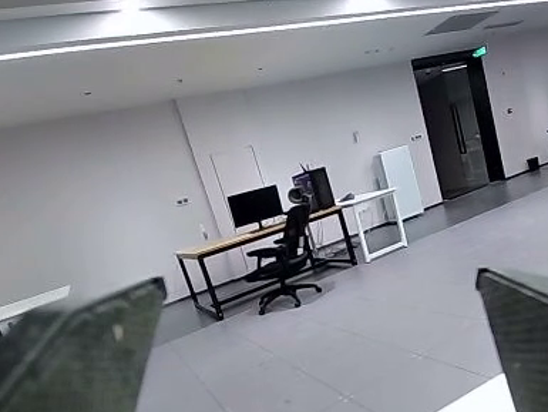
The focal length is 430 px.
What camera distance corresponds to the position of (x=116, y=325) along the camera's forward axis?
7.5 centimetres

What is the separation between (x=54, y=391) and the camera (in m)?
0.059

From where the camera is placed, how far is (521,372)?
0.248 ft

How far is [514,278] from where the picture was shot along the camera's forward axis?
80 mm

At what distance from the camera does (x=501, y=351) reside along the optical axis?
8.4 centimetres

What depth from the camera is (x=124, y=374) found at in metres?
0.077

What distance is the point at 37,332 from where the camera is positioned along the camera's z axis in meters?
0.062

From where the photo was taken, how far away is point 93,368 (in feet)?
0.221
